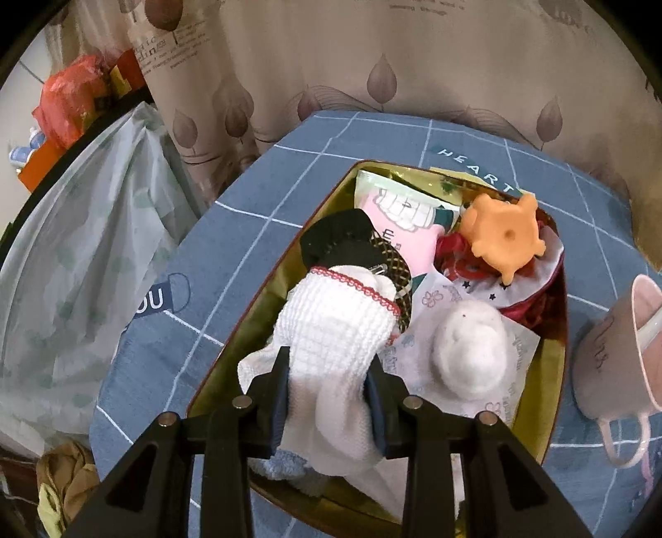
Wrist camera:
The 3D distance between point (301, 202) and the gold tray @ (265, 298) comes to 14.0cm.
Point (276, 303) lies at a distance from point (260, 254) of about 8.4cm.
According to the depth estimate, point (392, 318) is 9.7cm from the camera.
